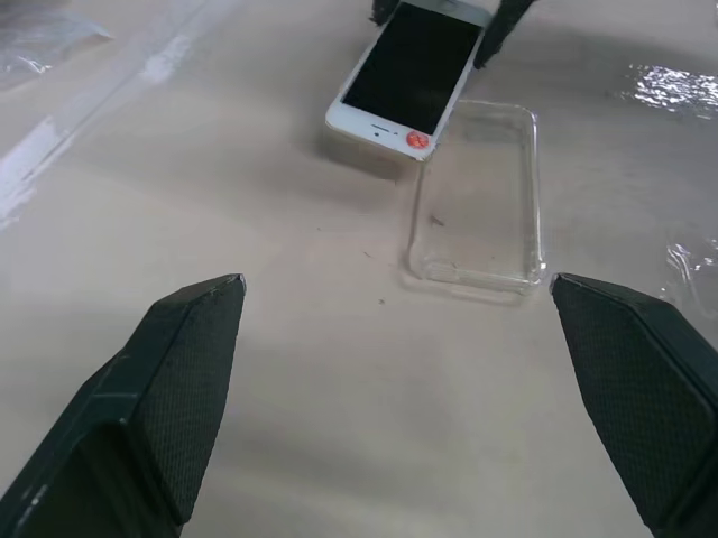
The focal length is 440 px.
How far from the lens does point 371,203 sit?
0.22 m

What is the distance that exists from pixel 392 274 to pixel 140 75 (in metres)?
0.20

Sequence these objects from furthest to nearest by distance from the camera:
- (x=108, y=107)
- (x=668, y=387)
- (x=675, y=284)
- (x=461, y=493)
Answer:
(x=108, y=107) → (x=675, y=284) → (x=461, y=493) → (x=668, y=387)

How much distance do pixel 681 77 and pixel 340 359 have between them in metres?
0.29

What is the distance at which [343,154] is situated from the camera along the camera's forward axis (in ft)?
0.77

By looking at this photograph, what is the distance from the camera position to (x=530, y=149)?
0.24 meters

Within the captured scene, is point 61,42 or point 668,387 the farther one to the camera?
point 61,42

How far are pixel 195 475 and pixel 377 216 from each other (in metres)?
0.15

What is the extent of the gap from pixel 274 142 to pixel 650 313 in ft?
0.66

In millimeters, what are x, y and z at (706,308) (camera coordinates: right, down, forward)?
(146, 16, 182)

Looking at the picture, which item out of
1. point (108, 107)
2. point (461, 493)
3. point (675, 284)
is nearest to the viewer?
point (461, 493)

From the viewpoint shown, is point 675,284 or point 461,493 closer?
point 461,493

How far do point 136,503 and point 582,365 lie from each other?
0.08 metres

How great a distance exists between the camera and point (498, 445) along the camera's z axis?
0.14 m

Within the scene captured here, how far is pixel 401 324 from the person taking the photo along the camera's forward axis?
7.02 inches

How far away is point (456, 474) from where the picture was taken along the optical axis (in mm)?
142

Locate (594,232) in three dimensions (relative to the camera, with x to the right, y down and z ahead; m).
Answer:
(0.110, -0.018, 0.206)

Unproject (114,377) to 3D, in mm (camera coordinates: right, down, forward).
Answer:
(-34, 15, 61)

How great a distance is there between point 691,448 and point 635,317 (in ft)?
0.07

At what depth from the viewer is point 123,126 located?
0.772 feet

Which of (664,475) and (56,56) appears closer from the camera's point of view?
(664,475)

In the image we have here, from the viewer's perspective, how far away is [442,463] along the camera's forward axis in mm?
144

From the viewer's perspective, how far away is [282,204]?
21.1 centimetres
